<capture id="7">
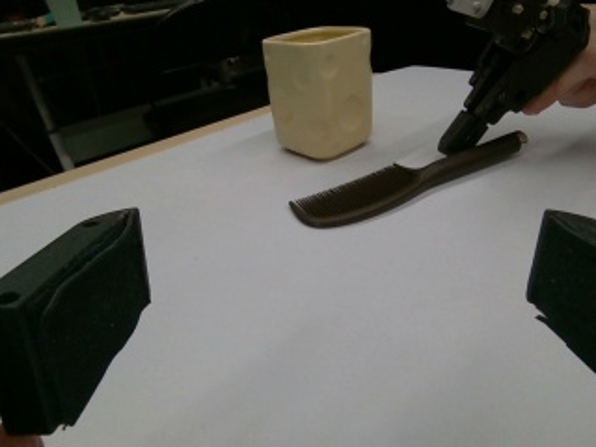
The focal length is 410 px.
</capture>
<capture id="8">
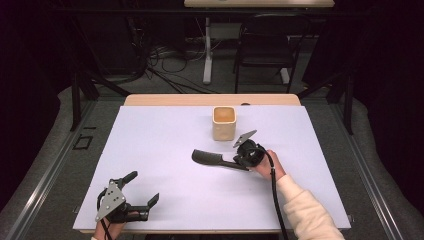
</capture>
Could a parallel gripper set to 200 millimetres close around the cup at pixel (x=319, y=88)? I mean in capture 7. yes
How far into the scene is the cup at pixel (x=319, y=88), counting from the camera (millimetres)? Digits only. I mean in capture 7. 358
